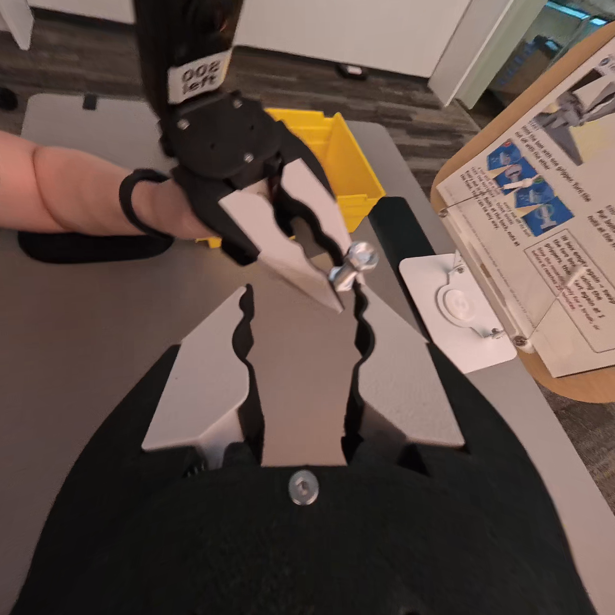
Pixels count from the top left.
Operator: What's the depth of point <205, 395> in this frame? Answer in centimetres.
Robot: 7.3 cm
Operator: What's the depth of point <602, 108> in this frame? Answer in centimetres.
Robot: 25.5 cm
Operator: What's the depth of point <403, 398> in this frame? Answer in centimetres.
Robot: 7.2 cm
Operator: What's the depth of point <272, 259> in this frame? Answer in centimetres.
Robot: 15.8 cm
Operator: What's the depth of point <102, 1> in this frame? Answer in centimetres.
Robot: 173.4 cm
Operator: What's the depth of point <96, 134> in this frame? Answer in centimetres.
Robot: 45.7 cm
